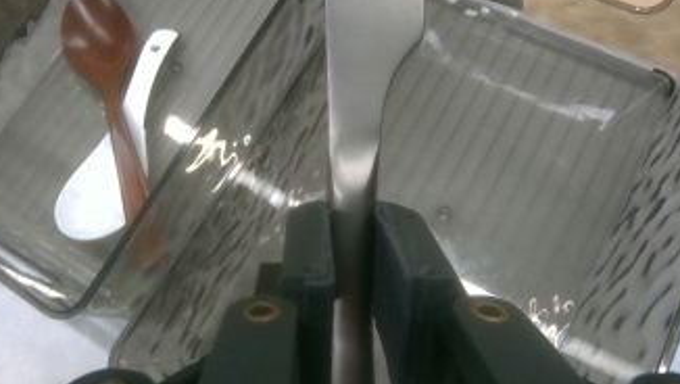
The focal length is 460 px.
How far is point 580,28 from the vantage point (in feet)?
0.84

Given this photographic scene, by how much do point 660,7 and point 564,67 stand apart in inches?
1.87

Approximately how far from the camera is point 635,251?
0.635 ft

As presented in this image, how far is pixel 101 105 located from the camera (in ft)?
0.85

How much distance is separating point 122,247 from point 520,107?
0.689ft

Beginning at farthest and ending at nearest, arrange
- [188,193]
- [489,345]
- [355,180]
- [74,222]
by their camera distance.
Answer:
[74,222] > [188,193] > [355,180] > [489,345]

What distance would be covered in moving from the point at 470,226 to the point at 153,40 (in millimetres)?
205

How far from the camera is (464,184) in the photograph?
0.785ft

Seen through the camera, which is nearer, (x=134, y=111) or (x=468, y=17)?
(x=134, y=111)

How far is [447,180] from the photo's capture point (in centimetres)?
24.0

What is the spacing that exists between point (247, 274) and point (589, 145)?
189mm

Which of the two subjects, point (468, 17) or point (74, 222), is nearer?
point (74, 222)

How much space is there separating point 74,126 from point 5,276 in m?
0.13

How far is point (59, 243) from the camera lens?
0.23 metres

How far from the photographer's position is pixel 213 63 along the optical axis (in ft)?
0.87

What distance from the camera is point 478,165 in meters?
0.24

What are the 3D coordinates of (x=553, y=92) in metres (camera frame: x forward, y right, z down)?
(0.255, 0.116, -0.054)

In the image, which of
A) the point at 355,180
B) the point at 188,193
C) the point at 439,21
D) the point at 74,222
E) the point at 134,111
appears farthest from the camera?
the point at 439,21

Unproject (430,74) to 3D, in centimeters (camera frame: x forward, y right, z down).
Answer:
(26.0, 5.0, -6.6)

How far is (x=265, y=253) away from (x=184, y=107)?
100 millimetres

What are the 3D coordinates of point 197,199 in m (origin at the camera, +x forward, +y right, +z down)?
(0.192, -0.062, 0.003)

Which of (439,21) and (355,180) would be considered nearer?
(355,180)

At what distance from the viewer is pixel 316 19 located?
0.731 feet
